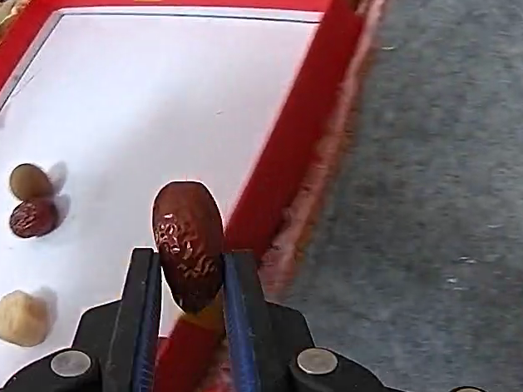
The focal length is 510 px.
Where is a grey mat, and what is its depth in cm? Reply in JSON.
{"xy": [507, 352], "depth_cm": 12.1}
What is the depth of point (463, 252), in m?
0.15
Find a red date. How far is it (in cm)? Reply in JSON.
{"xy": [187, 245], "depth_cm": 12.0}
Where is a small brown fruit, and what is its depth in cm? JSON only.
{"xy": [31, 179], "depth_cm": 26.3}
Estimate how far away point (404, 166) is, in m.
0.17
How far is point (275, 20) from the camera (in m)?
0.24
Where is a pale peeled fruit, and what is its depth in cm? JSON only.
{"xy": [18, 316], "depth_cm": 22.1}
